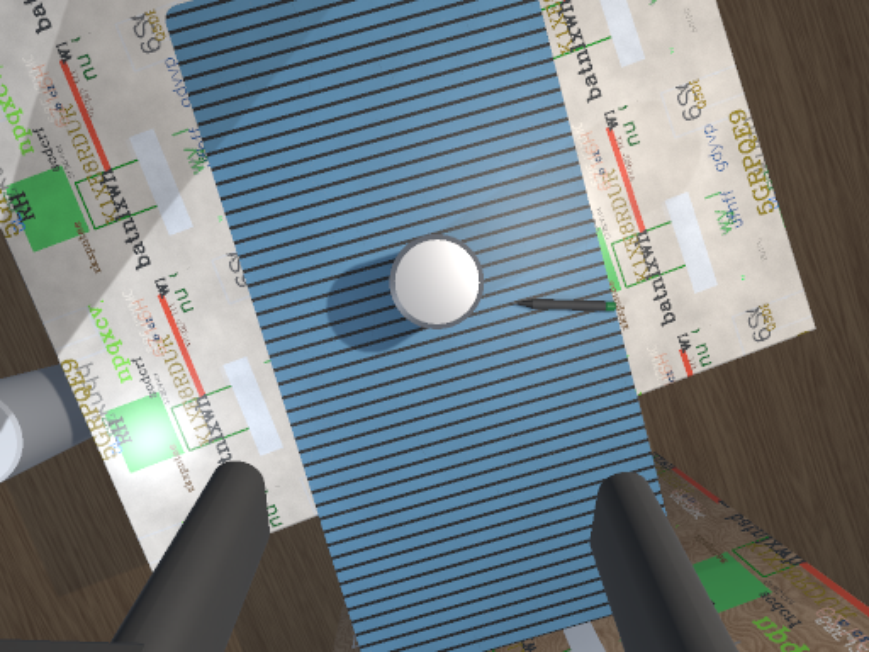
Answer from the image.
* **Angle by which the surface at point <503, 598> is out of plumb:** 90°
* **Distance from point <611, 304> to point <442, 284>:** 19.6 cm
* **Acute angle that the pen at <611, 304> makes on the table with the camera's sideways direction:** 2°
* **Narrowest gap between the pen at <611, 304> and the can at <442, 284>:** 4.2 cm
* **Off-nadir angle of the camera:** 5°
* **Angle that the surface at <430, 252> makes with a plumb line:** 90°
